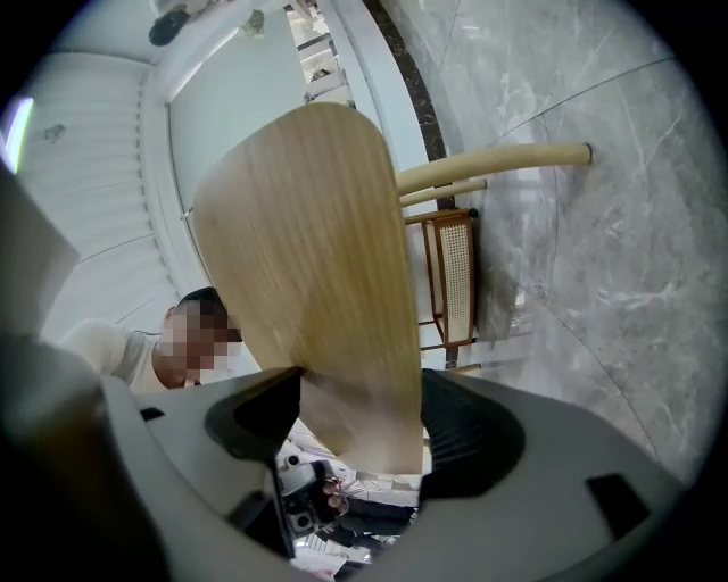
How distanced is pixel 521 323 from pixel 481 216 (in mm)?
394

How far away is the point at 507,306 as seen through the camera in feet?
1.479

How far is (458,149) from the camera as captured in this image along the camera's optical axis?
0.513 m

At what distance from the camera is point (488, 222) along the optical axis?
0.492m

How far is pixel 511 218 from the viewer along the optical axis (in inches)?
13.95

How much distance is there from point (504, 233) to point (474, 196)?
23.5cm

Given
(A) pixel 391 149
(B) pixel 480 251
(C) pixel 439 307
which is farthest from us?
(C) pixel 439 307

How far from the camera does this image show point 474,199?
550 mm

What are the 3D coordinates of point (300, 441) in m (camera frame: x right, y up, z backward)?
(-2.031, -5.121, -4.399)

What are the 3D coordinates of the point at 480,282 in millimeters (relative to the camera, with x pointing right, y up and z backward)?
(510, 22, -659)

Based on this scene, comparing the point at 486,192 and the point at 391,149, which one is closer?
the point at 486,192

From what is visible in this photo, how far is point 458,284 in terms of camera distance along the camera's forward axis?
64.8cm

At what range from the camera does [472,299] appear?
662mm

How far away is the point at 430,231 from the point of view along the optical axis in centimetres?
70.7

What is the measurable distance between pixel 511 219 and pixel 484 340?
562 mm

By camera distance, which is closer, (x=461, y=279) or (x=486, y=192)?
(x=486, y=192)

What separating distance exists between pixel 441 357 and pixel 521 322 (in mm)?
1008

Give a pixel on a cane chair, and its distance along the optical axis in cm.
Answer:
(455, 280), 64.3 cm
